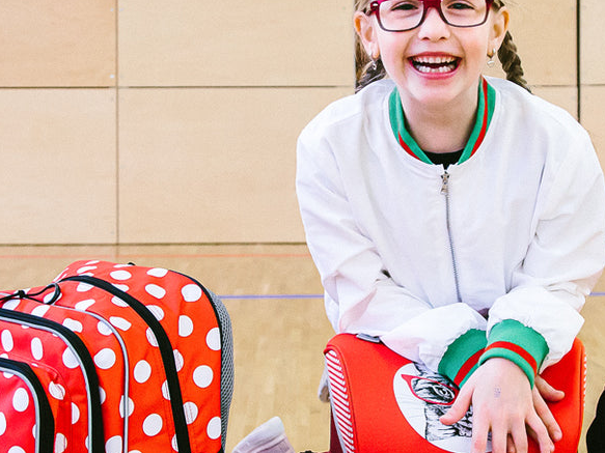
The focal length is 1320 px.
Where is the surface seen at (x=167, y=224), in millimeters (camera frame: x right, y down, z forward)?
(-589, -7, 5788)

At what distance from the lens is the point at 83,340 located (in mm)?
1372

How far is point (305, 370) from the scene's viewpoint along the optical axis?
318 cm

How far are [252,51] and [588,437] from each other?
14.1ft

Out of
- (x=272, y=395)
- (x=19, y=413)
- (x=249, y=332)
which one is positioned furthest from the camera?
(x=249, y=332)

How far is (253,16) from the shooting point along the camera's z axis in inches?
227

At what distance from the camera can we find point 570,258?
5.39 ft

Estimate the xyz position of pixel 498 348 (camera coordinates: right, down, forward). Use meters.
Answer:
(0.22, 0.14, 1.49)

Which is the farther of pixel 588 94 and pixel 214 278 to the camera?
pixel 588 94

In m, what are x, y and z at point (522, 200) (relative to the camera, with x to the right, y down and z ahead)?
(0.28, -0.03, 1.66)

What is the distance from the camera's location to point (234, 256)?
5.40 meters

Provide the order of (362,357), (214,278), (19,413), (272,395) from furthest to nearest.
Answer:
(214,278), (272,395), (362,357), (19,413)

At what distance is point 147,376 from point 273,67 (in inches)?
175

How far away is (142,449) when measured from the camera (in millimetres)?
1394

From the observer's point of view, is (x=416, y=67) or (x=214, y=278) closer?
(x=416, y=67)

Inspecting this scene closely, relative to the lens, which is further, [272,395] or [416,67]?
[272,395]

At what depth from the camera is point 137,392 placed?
1.39m

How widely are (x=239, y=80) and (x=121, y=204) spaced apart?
2.44 feet

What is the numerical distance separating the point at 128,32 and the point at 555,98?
6.13 ft

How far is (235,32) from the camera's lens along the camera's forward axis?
5.77 metres

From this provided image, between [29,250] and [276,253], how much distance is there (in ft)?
3.48

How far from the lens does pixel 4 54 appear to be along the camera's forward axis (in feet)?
18.8

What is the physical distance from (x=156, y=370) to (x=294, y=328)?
2357mm
